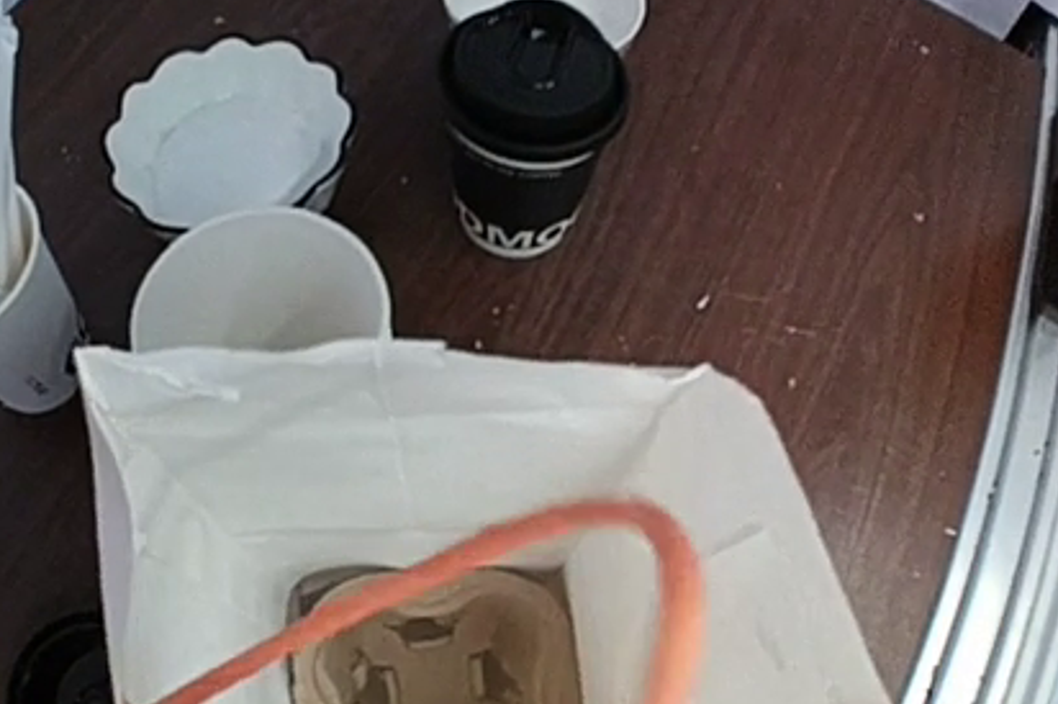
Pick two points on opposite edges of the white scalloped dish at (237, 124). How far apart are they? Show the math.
True span ≈ 13.6 cm
Opposite edges: (106, 152), (349, 111)
Span in the image = √((349 − 106)² + (152 − 111)²) = 246 px
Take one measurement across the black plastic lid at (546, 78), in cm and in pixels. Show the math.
True span ≈ 8.1 cm
Opposite edges: (442, 78), (625, 78)
Span in the image = 625 − 442 = 183 px
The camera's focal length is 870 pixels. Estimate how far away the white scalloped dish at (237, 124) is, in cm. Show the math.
Depth = focal length × true span ÷ span in the image = 870 × 13.6 ÷ 246 = 48.1 cm
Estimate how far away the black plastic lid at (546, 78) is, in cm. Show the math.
Depth = focal length × true span ÷ span in the image = 870 × 8.1 ÷ 183 = 38.5 cm
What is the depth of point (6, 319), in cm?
33.5
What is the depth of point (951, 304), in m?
0.442
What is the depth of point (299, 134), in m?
0.484
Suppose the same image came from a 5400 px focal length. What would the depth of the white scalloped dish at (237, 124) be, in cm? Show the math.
Depth = focal length × true span ÷ span in the image = 5400 × 13.6 ÷ 246 = 298.5 cm
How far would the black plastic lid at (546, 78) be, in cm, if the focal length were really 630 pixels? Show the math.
Depth = focal length × true span ÷ span in the image = 630 × 8.1 ÷ 183 = 27.9 cm
